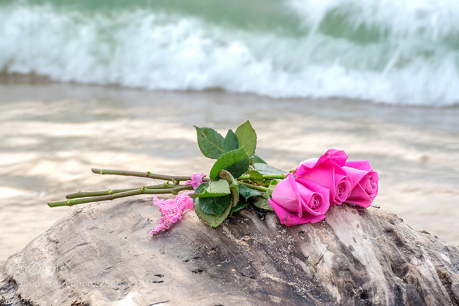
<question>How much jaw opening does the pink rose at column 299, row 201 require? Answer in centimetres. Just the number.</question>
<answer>6.0</answer>
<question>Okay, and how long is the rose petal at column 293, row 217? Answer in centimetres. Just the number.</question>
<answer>5.2</answer>
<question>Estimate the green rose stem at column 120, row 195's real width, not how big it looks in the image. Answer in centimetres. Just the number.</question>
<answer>0.5</answer>
